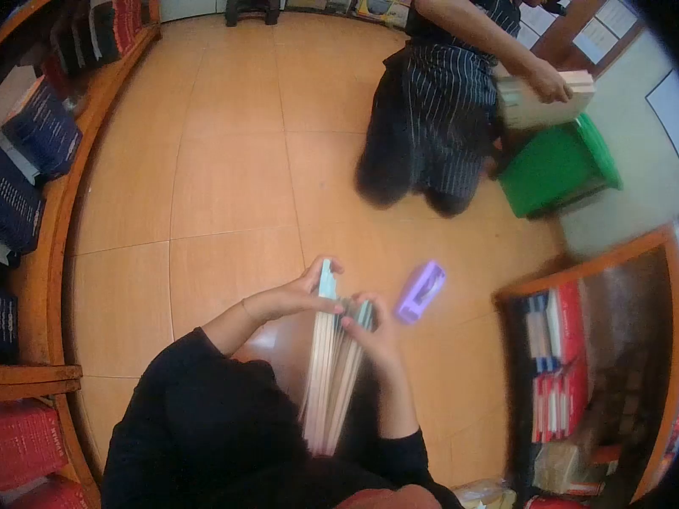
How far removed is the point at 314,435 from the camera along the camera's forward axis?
30.6 centimetres

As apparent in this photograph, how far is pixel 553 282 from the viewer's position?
67.5cm

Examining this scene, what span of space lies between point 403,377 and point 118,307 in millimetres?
749

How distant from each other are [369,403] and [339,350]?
0.12 meters

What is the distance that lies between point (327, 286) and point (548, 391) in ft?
3.01

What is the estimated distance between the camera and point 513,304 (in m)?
0.77

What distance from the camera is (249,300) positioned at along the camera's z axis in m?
0.37

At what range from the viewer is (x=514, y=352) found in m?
0.75

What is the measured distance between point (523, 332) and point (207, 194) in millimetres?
1166

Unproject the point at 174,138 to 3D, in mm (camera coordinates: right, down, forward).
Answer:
(-621, -454, 783)

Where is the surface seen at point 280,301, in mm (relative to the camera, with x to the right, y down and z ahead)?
(-87, 69, 373)

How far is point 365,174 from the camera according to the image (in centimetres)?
79.0

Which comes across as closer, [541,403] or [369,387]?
[369,387]

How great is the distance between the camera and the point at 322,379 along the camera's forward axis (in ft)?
1.12

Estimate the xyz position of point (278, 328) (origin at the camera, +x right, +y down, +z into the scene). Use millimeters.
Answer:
(-159, 196, 659)

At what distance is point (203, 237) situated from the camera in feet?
2.25

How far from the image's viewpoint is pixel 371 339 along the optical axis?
14.24 inches

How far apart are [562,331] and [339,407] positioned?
79.7 cm

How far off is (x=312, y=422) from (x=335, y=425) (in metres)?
0.04
